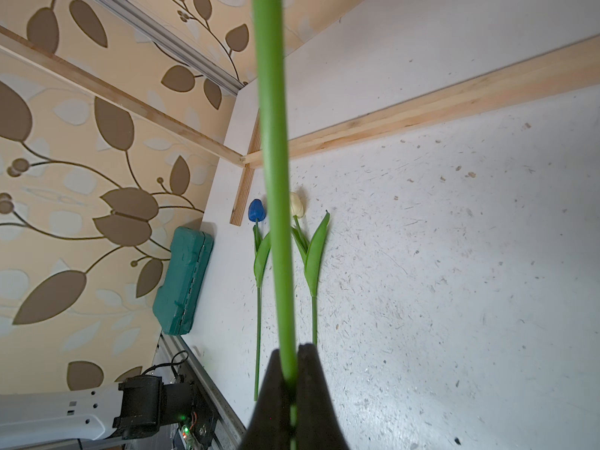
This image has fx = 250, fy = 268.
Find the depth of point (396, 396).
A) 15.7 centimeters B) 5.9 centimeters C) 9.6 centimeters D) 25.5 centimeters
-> D
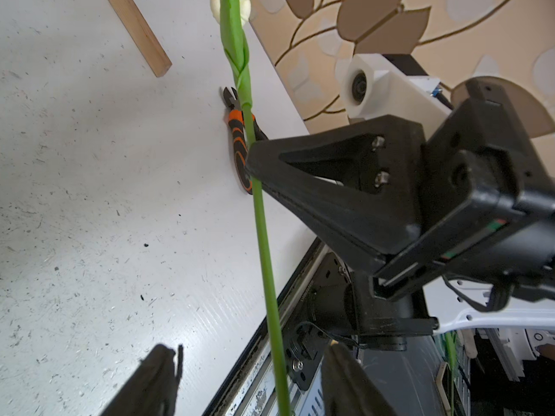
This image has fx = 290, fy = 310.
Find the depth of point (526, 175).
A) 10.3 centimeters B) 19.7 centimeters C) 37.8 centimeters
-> A
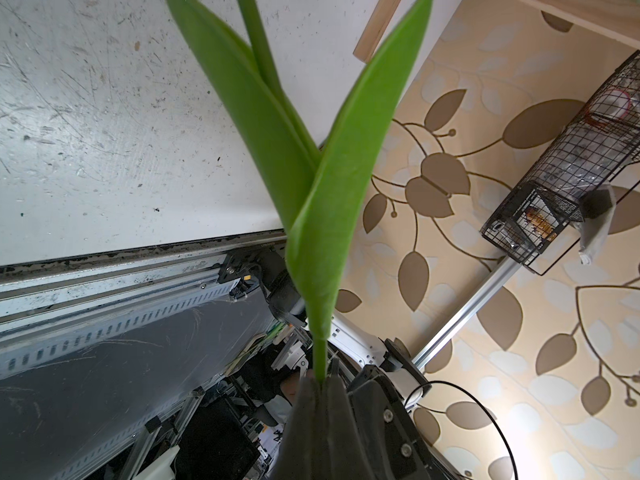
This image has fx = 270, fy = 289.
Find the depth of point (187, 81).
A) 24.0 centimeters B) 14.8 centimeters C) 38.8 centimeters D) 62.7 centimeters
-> A
